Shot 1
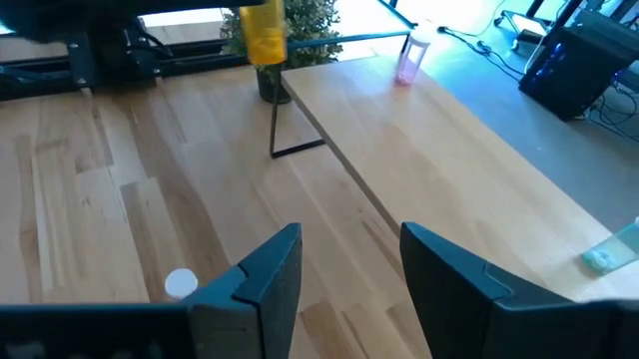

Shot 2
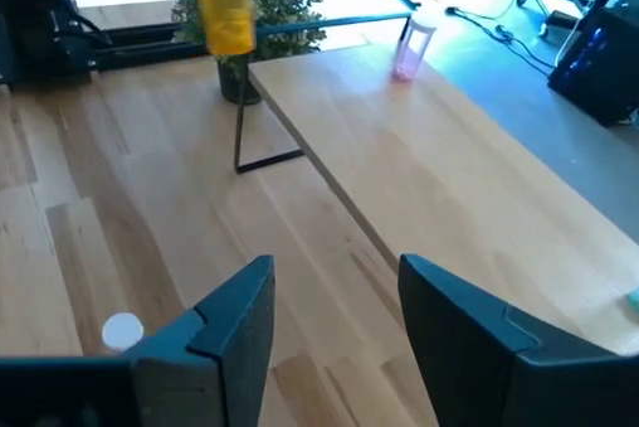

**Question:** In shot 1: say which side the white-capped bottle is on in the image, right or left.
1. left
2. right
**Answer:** 1.

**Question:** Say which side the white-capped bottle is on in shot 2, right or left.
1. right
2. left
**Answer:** 2.

